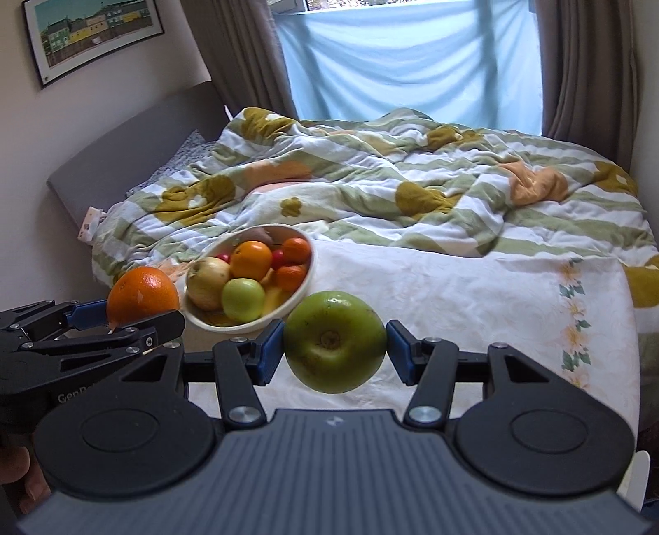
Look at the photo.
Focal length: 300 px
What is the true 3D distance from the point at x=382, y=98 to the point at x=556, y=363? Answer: It's about 56.6 inches.
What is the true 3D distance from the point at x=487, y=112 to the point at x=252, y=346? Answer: It's about 58.5 inches.
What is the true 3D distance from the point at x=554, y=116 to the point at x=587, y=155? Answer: It's about 11.2 inches.
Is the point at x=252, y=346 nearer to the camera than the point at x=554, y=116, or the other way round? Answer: The point at x=252, y=346 is the nearer one.
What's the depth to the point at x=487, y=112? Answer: It's about 46.9 inches away.
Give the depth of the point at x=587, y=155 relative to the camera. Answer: Roughly 30.3 inches.
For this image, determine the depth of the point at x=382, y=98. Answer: Roughly 53.9 inches from the viewpoint.
